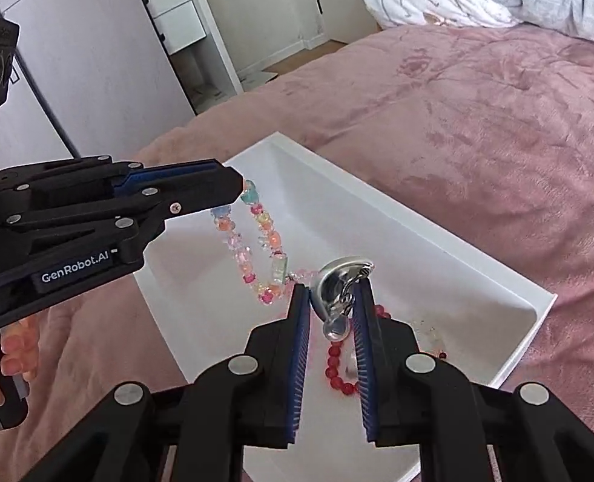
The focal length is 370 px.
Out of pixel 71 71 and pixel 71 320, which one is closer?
pixel 71 320

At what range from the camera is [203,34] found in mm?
1523

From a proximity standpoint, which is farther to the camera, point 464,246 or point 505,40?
point 505,40

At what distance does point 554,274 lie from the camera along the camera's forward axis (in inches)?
10.48

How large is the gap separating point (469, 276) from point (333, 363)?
0.133m

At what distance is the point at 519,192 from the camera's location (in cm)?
34.0

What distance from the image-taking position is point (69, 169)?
0.571ft

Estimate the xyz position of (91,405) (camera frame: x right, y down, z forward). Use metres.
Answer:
(-0.212, 0.173, 0.313)

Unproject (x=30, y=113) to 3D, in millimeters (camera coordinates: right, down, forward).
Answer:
(-1155, -490, 1220)

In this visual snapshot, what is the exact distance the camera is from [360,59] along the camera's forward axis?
582mm

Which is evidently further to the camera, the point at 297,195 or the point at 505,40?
the point at 505,40

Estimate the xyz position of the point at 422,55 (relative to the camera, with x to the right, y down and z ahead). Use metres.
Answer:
(0.215, -0.318, 0.560)

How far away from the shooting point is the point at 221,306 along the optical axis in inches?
13.98

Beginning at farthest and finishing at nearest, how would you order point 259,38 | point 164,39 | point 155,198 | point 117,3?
point 259,38
point 164,39
point 117,3
point 155,198

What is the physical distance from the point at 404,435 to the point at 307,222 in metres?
0.324

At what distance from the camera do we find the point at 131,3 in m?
1.226

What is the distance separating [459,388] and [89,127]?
1737mm

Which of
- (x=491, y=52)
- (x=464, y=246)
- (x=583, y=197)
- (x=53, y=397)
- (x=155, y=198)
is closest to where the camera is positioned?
(x=155, y=198)

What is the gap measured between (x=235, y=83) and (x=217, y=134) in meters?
1.304

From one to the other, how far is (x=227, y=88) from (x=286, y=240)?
5.284 ft

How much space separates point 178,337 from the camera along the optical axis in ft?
0.721

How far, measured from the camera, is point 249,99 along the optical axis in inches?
22.05

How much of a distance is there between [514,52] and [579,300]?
48.8cm
